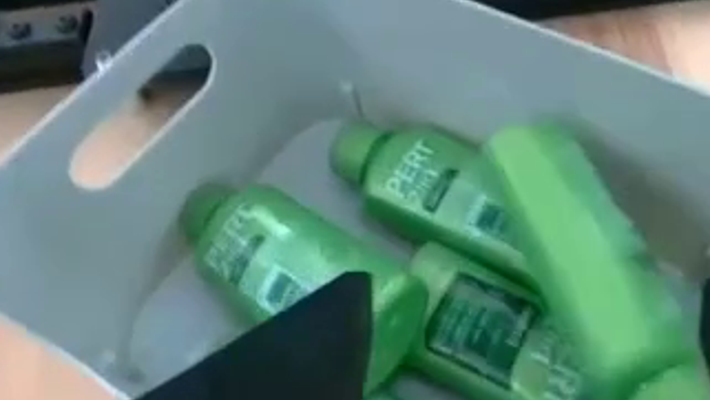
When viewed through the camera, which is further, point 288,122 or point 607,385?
point 288,122

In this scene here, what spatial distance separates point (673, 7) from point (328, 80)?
0.157 metres

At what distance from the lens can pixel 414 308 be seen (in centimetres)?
20.2

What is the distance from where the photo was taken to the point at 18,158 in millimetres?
208

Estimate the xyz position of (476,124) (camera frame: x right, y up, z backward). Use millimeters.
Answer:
(40, 25, -230)

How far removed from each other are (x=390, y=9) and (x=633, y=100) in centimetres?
8.2

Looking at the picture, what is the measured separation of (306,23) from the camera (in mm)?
251

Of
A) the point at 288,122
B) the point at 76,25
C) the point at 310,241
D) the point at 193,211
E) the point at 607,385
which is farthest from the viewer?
the point at 76,25

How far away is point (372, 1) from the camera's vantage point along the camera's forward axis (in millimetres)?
226

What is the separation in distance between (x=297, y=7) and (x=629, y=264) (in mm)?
140

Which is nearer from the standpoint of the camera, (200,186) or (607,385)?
(607,385)

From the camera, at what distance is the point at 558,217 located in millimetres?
192

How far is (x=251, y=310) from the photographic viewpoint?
8.56 inches

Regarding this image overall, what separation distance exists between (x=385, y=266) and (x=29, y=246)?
0.099 metres

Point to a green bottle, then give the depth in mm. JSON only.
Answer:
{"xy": [591, 290], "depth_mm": 176}

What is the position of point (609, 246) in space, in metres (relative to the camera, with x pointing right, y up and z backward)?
(0.068, -0.012, -0.184)

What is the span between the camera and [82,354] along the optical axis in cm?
23.4

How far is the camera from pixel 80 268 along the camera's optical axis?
0.760 ft
